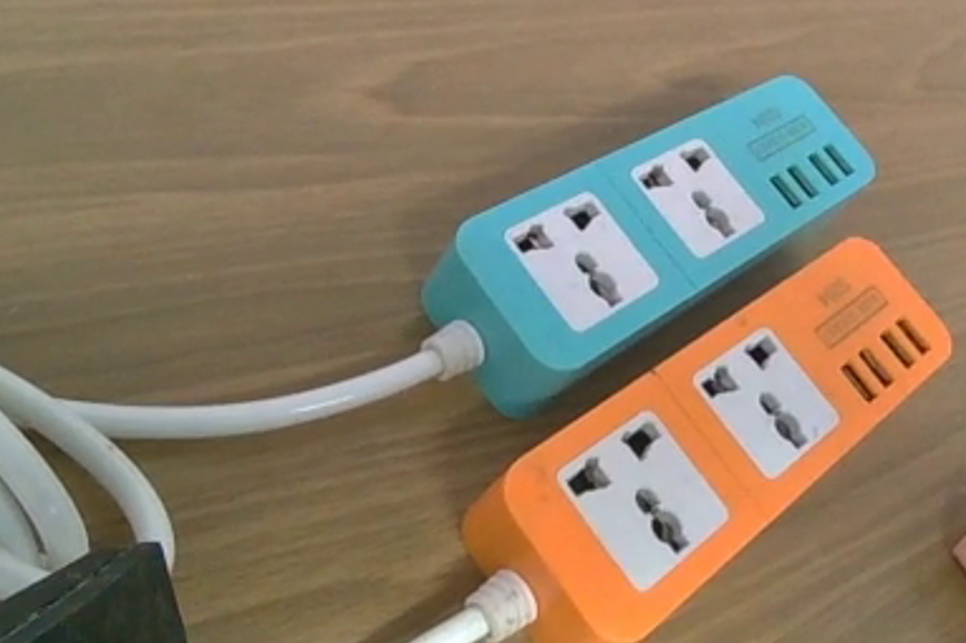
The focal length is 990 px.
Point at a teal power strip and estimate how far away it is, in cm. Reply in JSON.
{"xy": [576, 266], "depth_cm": 26.5}
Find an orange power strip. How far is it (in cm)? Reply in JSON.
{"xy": [636, 503], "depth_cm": 23.5}
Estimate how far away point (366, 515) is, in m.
0.24
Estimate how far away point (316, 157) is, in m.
0.28
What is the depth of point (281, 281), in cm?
25.9
